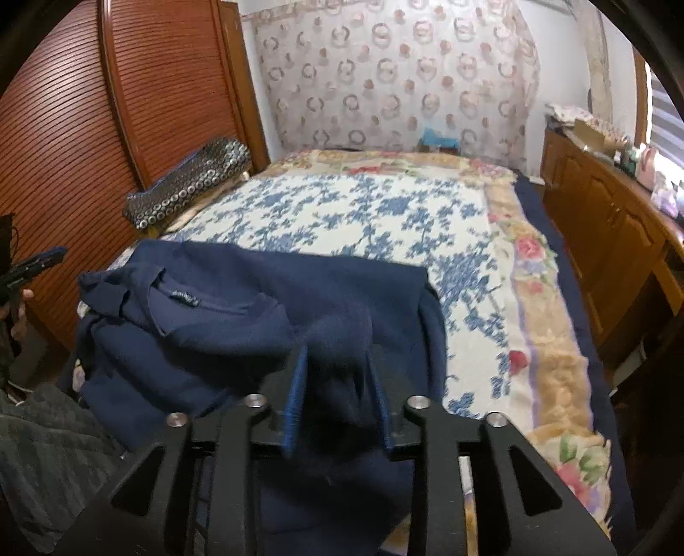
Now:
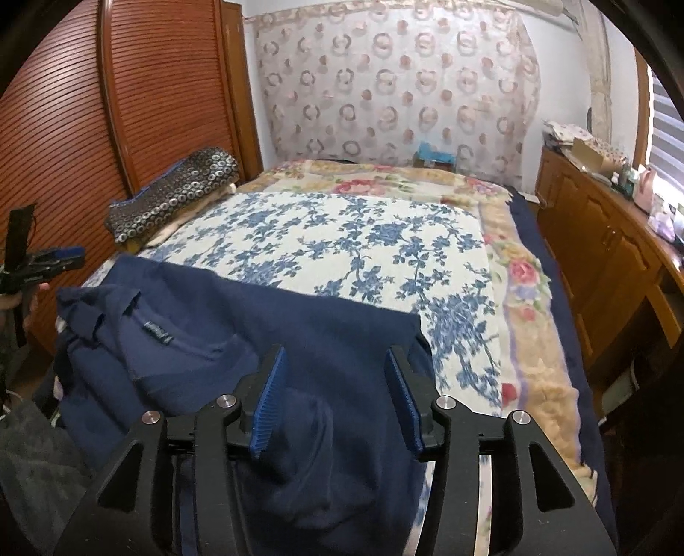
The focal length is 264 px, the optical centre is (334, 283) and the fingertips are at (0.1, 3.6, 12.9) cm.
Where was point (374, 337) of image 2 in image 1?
[389, 286]
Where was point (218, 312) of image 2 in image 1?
[243, 277]
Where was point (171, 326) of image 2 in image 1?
[197, 293]
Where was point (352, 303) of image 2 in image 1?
[367, 260]
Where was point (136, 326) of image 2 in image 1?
[163, 296]
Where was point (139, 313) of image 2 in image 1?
[165, 286]
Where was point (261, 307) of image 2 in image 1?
[284, 269]
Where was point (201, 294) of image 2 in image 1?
[225, 263]
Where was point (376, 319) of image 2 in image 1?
[389, 272]
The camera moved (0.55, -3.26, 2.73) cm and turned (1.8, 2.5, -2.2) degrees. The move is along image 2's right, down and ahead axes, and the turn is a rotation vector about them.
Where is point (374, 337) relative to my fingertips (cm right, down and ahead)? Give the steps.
In image 1: (389, 286)
Lens distortion: small
Corrected for the turn = (389, 286) rotated by (-1.8, -2.5, 2.2) degrees = (377, 296)
Shift in y = 296 - 337 = -41 px
Pixels from centre = 296 - 283 = 13 px
Depth = (focal length * move down - pixels from centre * move ahead) / shift = (264 * (-3.26) - 13 * 2.73) / (-41) = (-860.64 - 35.49) / (-41) = -896.13 / (-41) = 21.9 cm
Right of the camera = (x - centre x) * depth / focal length = (374 - 334) * 21.9 / 264 = 3.3 cm
Down from the camera = (y - centre y) * depth / focal length = (337 - 283) * 21.9 / 264 = 4.5 cm
From the fingertips = (right, down, depth) - fingertips = (3.3, 4.5, 21.9) - (0.1, 3.6, 12.9) = (3.2, 0.9, 9.0) cm
If I closed now, would that point be between the fingertips? no
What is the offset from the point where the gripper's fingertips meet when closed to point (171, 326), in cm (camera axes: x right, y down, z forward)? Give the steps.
In image 1: (197, 293)
Lens distortion: too large to triangulate
Depth ≈ 24.2 cm
Right of the camera ≈ -17.6 cm
Down from the camera ≈ 4.7 cm
From the fingertips = (right, down, depth) - fingertips = (-17.6, 4.7, 24.2) - (0.1, 3.6, 12.9) = (-17.7, 1.1, 11.3) cm
If I closed now, would that point be between the fingertips? no
